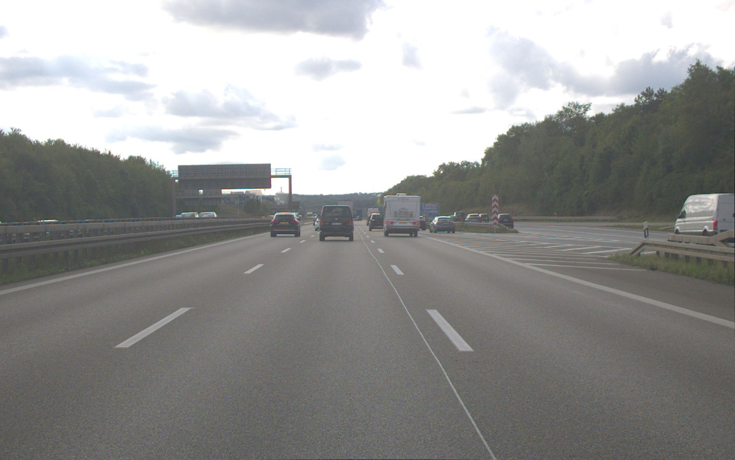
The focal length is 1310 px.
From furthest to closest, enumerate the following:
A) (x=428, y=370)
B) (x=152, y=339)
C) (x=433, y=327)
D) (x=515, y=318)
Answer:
(x=515, y=318) > (x=433, y=327) > (x=152, y=339) > (x=428, y=370)

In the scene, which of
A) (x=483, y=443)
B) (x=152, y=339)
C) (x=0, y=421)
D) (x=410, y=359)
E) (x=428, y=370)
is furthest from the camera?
(x=152, y=339)

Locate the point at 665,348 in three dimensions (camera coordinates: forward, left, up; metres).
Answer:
(14.98, -3.43, -1.40)

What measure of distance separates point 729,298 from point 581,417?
1554cm

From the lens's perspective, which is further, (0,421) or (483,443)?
(0,421)

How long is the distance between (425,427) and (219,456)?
1796 mm

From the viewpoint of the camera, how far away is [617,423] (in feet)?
31.6

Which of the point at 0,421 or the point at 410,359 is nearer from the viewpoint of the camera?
the point at 0,421

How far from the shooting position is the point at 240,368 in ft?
41.5

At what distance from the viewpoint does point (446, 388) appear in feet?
37.8

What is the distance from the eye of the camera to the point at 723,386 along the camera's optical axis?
11.7 meters

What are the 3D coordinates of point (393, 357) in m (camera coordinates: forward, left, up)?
(13.86, -0.30, -1.39)

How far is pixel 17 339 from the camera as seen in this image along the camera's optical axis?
15.5 meters

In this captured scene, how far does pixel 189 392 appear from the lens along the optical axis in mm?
11086

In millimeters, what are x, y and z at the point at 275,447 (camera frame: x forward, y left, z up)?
(8624, 592, -1449)

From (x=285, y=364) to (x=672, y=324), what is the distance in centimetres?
721

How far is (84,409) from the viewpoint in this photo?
10.1 metres

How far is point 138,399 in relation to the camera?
10679 mm

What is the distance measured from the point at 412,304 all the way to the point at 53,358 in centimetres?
917

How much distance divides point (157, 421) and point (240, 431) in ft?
2.59

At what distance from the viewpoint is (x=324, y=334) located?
1640 centimetres

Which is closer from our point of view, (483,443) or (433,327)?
(483,443)

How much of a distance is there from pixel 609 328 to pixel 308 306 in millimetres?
5493
